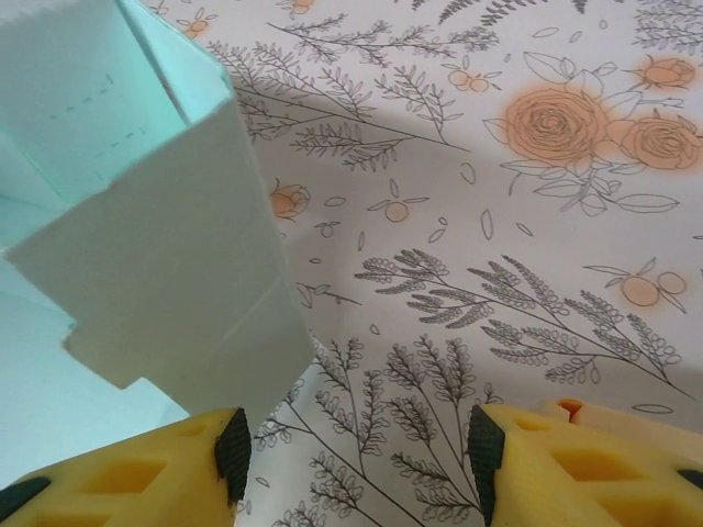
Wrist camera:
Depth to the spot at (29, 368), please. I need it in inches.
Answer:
Roughly 6.3 in.
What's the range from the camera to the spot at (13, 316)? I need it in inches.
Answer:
The depth is 6.8 in.
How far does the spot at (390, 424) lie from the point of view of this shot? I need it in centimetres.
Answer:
I'd say 13.7 cm.
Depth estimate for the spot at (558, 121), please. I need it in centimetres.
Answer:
Depth: 18.0 cm.
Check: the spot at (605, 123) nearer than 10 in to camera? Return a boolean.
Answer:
True
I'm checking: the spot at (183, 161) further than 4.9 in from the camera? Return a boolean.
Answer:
False
